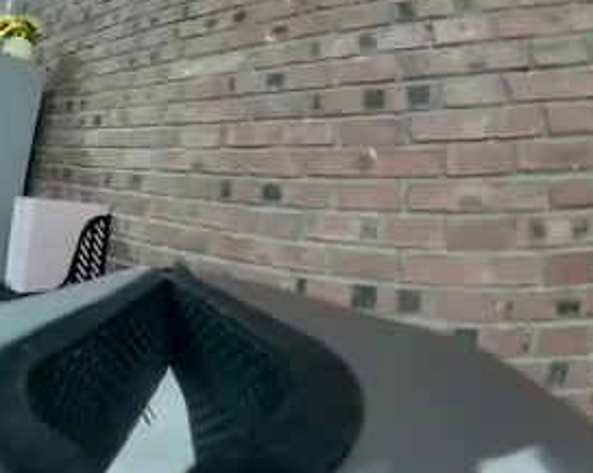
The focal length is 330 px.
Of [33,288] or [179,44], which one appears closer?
[33,288]

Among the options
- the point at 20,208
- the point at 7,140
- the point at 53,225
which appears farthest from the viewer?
the point at 7,140

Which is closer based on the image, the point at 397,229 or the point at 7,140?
the point at 397,229

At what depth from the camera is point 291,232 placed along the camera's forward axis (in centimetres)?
66.7

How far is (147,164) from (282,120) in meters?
0.356

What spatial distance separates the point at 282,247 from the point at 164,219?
0.931ft

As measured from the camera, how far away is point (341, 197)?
2.102 feet

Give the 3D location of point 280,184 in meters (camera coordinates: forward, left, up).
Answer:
(0.665, 0.030, 0.100)

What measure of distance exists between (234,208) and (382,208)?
0.939 feet

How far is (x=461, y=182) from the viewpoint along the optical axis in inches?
23.24

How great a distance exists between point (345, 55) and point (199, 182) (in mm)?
410

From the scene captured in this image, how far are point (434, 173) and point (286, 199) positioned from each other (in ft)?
0.888

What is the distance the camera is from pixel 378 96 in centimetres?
60.7

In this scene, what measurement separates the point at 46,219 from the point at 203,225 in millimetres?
346

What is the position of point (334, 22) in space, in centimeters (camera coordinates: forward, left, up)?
(60.9, -10.8, 42.2)

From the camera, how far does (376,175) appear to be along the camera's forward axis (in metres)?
0.622

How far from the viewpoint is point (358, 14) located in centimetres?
59.6

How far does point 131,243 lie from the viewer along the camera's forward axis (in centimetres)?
76.8

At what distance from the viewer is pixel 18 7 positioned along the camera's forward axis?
0.892m

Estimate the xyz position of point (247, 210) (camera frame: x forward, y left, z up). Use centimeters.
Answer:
(68.7, 9.7, 5.1)

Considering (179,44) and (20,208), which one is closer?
(20,208)

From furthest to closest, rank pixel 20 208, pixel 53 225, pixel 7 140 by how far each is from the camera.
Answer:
1. pixel 7 140
2. pixel 53 225
3. pixel 20 208

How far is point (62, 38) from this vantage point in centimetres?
82.4
